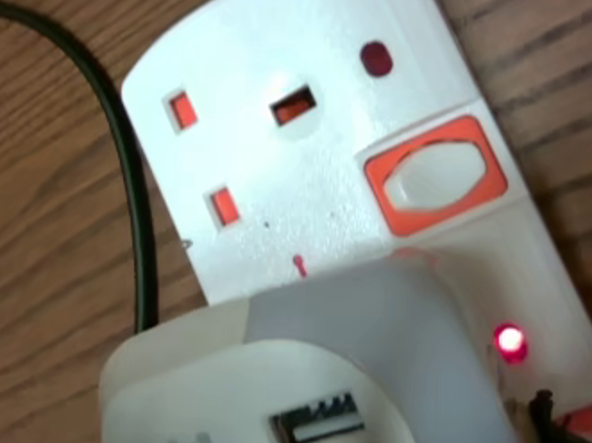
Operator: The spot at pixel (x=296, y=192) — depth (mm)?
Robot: 112
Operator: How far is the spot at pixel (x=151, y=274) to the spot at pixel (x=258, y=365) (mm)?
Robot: 81
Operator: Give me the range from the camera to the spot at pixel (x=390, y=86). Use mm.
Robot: 107
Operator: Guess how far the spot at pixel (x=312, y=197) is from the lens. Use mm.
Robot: 111
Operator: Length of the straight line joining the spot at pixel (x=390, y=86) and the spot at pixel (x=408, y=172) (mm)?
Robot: 16
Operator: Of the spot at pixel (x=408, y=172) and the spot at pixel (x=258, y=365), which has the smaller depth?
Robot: spot at pixel (x=258, y=365)
